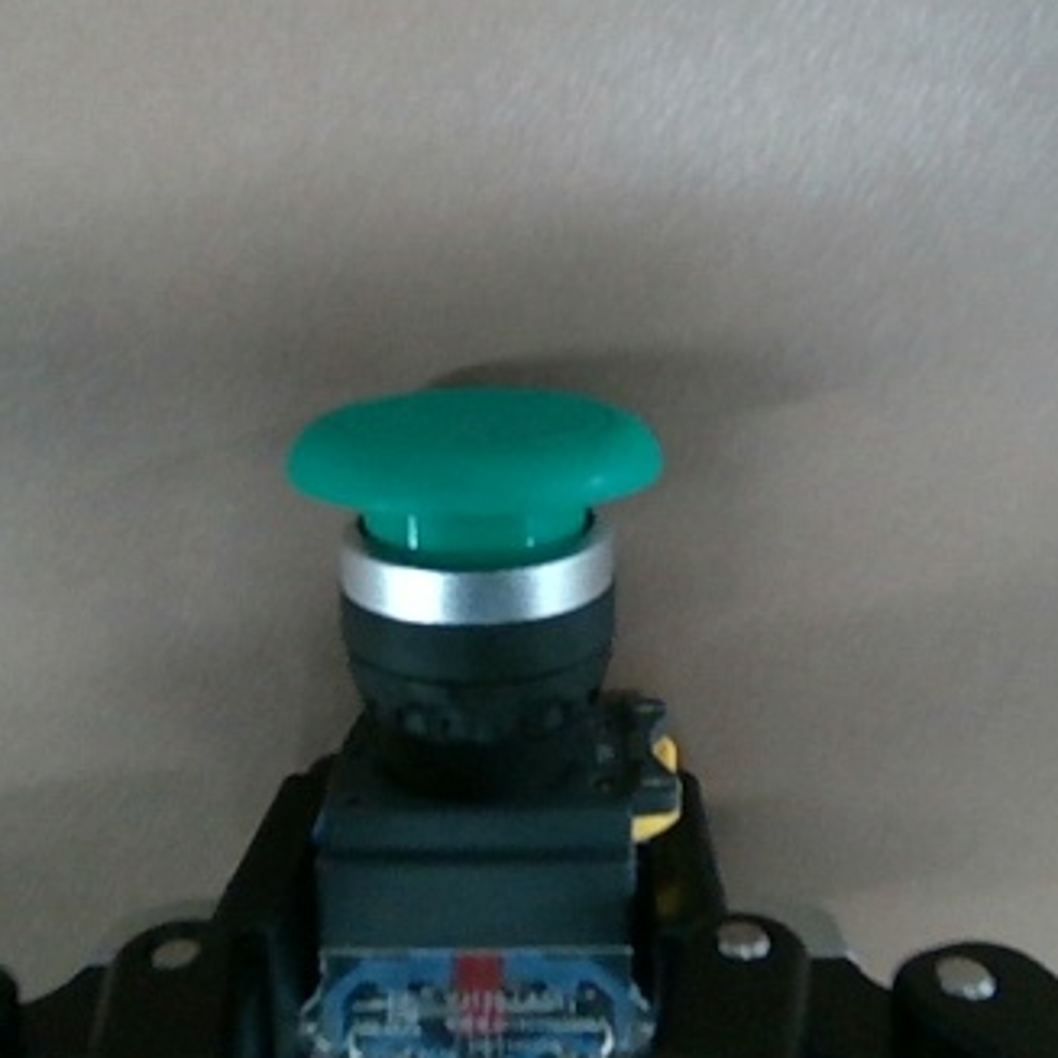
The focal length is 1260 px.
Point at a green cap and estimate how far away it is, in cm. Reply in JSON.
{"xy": [457, 477], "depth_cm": 12.6}
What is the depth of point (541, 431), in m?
0.13
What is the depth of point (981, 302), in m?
0.15
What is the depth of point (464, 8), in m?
0.14
